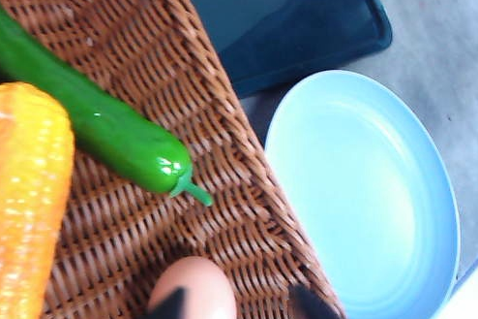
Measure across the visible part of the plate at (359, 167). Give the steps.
Real span ≈ 20.8 cm
Edge pixels: (312, 75), (433, 315)
Apparent span = √((433 - 312)² + (315 - 75)²) = 269 px
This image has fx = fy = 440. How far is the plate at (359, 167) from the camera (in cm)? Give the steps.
Distance from the camera = focal length × real span / apparent span = 440 × 20.8 / 269 = 34.0 cm
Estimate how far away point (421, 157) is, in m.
0.401
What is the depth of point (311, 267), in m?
0.227
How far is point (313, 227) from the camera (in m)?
0.321
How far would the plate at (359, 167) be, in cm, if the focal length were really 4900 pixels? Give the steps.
Distance from the camera = focal length × real span / apparent span = 4900 × 20.8 / 269 = 378.9 cm
